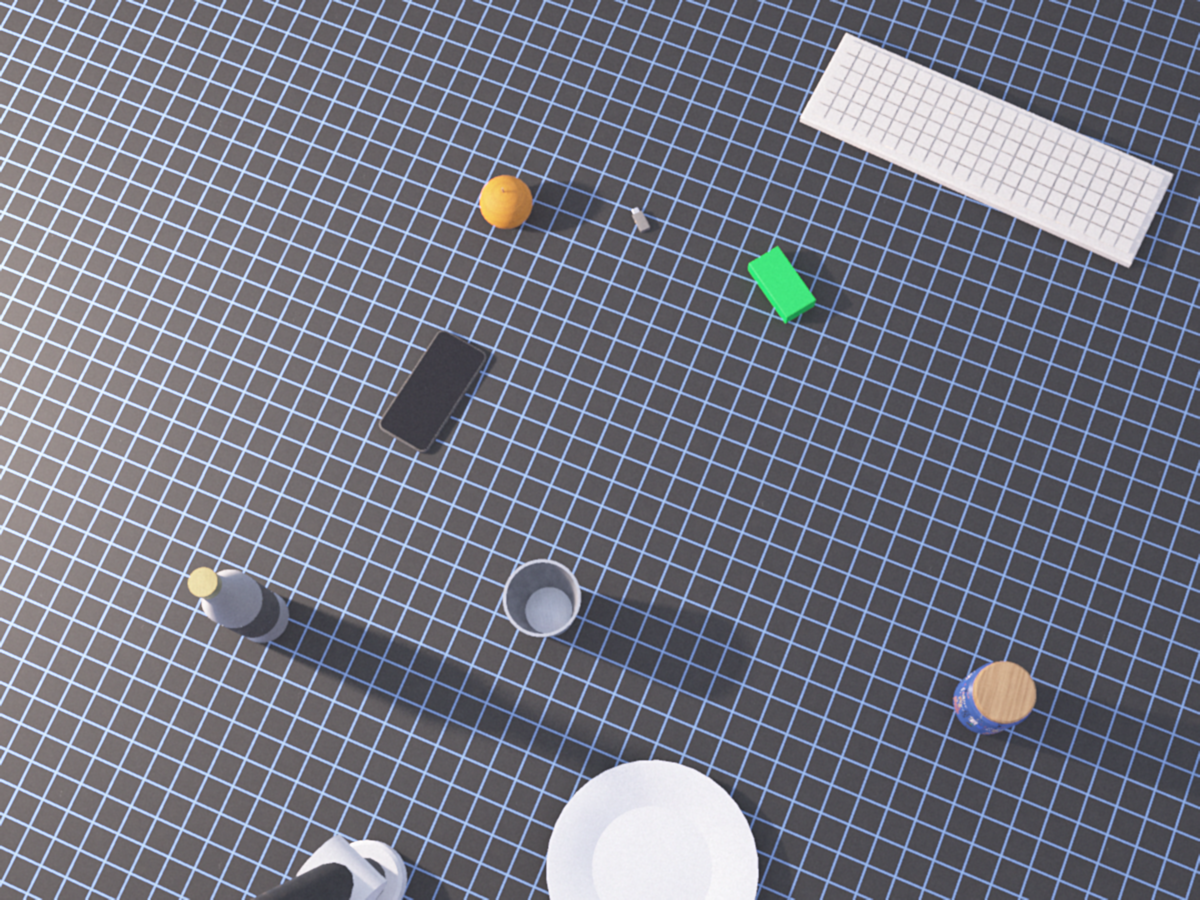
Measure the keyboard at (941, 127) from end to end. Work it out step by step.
Actual size ~ 43.3 cm
Opposite edges: (823, 75), (1151, 220)
Size in pixels = sqrt((1151 - 823)**2 + (220 - 75)**2) = 359 px
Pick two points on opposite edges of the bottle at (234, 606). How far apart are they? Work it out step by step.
Actual size ~ 5.9 cm
Opposite edges: (224, 626), (250, 577)
Size in pixels = sqrt((250 - 224)**2 + (626 - 577)**2) = 55 px
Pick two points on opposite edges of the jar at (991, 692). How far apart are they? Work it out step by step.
Actual size ~ 6.7 cm
Opposite edges: (976, 670), (1013, 725)
Size in pixels = sqrt((1013 - 976)**2 + (725 - 670)**2) = 66 px
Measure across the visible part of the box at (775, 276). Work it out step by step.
Actual size ~ 8.6 cm
Opposite edges: (761, 256), (801, 313)
Size in pixels = sqrt((801 - 761)**2 + (313 - 256)**2) = 70 px
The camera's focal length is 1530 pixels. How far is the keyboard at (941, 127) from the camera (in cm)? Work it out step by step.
Distance = focal length * actual size / size in pixels = 1530 * 43.3 / 359 = 184.5 cm
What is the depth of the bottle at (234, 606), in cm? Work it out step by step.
Distance = focal length * actual size / size in pixels = 1530 * 5.9 / 55 = 164.1 cm
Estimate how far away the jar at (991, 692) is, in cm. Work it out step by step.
Distance = focal length * actual size / size in pixels = 1530 * 6.7 / 66 = 155.3 cm
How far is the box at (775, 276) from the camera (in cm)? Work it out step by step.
Distance = focal length * actual size / size in pixels = 1530 * 8.6 / 70 = 188.0 cm
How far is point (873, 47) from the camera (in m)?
1.913
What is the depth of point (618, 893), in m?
1.677
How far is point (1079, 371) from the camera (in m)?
1.804
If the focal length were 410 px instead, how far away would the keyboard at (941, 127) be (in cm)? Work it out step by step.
Distance = focal length * actual size / size in pixels = 410 * 43.3 / 359 = 49.5 cm
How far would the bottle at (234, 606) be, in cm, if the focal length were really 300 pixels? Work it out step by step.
Distance = focal length * actual size / size in pixels = 300 * 5.9 / 55 = 32.2 cm
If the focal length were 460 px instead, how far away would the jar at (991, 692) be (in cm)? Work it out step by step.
Distance = focal length * actual size / size in pixels = 460 * 6.7 / 66 = 46.7 cm
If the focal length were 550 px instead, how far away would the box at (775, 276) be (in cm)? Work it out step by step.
Distance = focal length * actual size / size in pixels = 550 * 8.6 / 70 = 67.6 cm
